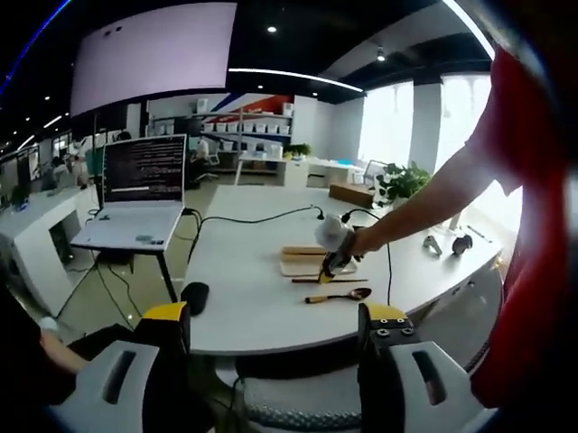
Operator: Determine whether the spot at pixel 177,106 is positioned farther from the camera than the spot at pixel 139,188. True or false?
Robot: True
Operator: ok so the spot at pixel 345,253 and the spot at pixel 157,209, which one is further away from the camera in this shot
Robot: That's the spot at pixel 157,209.
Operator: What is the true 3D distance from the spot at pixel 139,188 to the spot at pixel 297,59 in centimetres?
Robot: Looks like 423.9 cm.
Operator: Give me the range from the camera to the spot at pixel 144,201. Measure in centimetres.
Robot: Looks like 53.7 cm.
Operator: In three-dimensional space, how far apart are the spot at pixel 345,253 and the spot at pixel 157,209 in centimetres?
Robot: I'd say 57.9 cm.
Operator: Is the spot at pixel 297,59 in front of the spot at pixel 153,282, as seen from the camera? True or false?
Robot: False
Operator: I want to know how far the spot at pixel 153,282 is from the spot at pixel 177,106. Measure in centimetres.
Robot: ~453.4 cm
